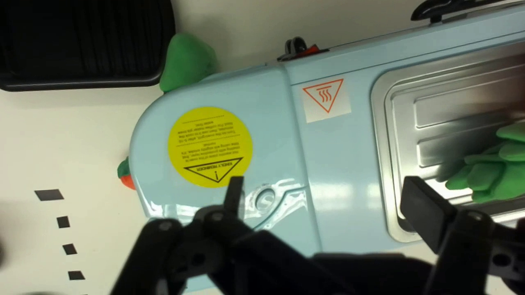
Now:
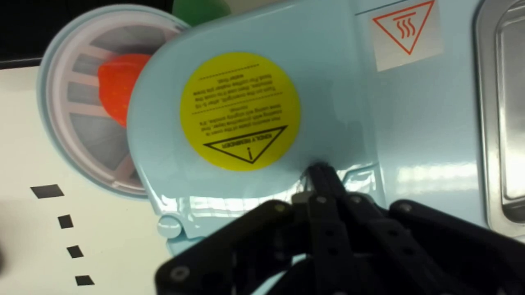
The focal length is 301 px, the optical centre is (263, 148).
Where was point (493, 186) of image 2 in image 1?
[390, 205]
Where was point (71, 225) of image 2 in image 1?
[68, 225]
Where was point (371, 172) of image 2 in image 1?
[303, 191]
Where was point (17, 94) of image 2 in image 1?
[30, 111]
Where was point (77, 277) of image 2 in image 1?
[69, 273]
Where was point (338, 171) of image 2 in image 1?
[279, 190]
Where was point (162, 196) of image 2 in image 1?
[151, 203]
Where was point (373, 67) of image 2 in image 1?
[303, 120]
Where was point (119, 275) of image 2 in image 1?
[108, 271]
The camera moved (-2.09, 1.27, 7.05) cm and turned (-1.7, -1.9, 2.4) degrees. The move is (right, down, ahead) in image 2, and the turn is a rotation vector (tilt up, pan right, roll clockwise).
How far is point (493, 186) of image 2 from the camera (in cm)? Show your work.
Match in image 1: (390, 205)
Lens distortion: small
Without the rotation = (390, 205) rotated by (1.7, 1.9, -2.4) degrees = (403, 191)
Parallax in x = 403 - 493 = -90 px
Pixels from centre = 403 - 263 = 140 px
Depth = (focal length * move right - pixels from centre * move ahead) / parallax = (301 * (-2.09) - 140 * 7.05) / (-90) = (-629.09 - 987) / (-90) = -1616.09 / (-90) = 18.0 cm
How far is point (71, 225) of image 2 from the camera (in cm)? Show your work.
Match in image 1: (68, 225)
Lens distortion: small
Without the rotation = (68, 225) rotated by (1.7, 1.9, -2.4) degrees = (86, 222)
Parallax in x = 86 - 71 = 15 px
Pixels from centre = 86 - 263 = -177 px
Depth = (focal length * move right - pixels from centre * move ahead) / parallax = (301 * (-2.09) - (-177) * 7.05) / 15 = (-629.09 - (-1247.85)) / 15 = 618.76 / 15 = 41.3 cm
